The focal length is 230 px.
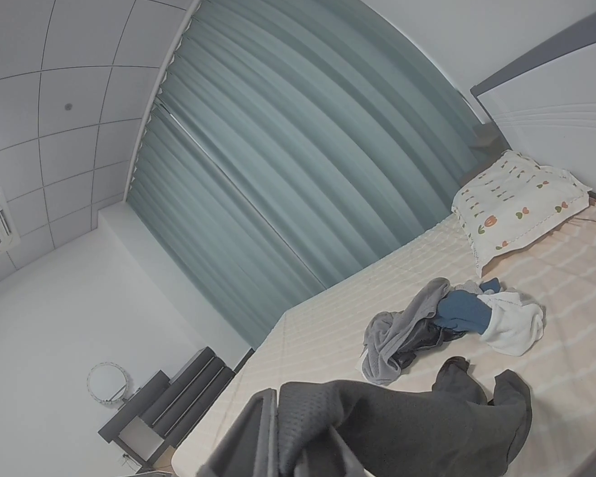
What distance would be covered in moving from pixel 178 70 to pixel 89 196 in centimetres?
184.1

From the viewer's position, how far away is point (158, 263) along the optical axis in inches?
109.69

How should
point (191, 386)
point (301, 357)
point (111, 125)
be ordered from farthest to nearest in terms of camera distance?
point (191, 386), point (111, 125), point (301, 357)

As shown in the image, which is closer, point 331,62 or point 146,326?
point 331,62

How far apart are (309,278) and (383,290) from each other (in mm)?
1115

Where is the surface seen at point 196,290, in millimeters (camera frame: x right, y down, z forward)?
(-1371, 695, 2950)

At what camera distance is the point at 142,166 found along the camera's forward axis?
8.234 ft

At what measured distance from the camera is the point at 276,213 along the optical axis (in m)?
2.034

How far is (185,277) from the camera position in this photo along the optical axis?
2.945m

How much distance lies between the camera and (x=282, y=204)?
1.974m

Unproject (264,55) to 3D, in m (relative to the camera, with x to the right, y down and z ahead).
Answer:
(-0.220, -1.371, 1.528)

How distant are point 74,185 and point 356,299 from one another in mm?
3015

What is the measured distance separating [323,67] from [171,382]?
3.337 meters

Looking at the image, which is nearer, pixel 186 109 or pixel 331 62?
pixel 331 62

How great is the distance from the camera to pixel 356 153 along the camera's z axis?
5.211ft

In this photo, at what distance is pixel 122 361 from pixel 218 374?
4.052 ft

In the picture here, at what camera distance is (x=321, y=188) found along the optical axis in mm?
1787

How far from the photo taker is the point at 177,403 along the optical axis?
2021 millimetres

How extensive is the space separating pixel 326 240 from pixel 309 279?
44.9 cm

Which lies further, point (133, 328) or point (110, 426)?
point (133, 328)

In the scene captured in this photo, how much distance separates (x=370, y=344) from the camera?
2.157 feet

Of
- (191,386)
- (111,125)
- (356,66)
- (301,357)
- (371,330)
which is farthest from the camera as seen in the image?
(191,386)

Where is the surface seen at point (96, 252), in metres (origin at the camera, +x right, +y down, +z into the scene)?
(-2.808, 0.120, 2.589)
